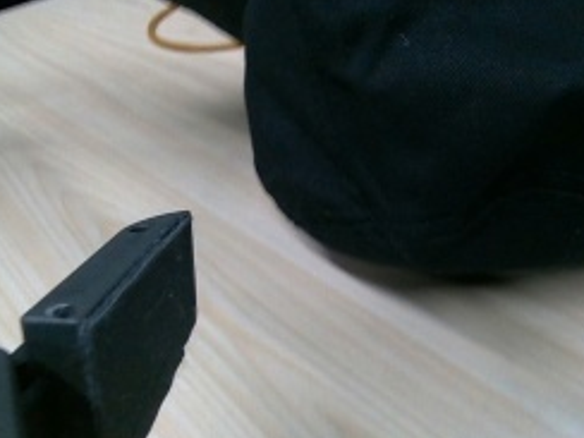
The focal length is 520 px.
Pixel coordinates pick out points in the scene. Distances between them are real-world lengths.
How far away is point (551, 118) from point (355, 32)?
62mm

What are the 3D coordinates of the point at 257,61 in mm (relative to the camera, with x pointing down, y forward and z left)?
(-56, 185, 12)

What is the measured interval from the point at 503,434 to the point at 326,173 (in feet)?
0.33

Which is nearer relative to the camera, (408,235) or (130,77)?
(408,235)

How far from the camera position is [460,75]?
0.468 feet

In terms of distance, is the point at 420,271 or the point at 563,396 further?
the point at 420,271

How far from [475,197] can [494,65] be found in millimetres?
39

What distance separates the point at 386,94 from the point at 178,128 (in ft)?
0.64

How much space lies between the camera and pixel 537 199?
0.15 m

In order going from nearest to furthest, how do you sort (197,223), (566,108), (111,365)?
(111,365)
(566,108)
(197,223)

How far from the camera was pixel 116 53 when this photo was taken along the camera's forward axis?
434 millimetres

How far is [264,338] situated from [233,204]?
82mm

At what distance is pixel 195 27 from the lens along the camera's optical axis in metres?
0.45

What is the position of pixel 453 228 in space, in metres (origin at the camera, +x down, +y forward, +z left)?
(0.003, 0.161, -0.051)

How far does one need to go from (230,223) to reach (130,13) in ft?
1.19

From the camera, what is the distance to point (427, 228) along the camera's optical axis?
6.47 inches

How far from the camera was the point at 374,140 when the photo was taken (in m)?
0.16

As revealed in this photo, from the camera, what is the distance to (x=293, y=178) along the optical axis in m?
0.20

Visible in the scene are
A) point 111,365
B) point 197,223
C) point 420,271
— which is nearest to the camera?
point 111,365

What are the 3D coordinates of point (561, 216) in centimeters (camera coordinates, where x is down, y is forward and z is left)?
(-0.1, 15.8, -8.6)

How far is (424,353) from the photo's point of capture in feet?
0.56

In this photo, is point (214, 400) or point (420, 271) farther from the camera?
point (420, 271)

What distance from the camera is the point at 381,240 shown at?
18.0 cm
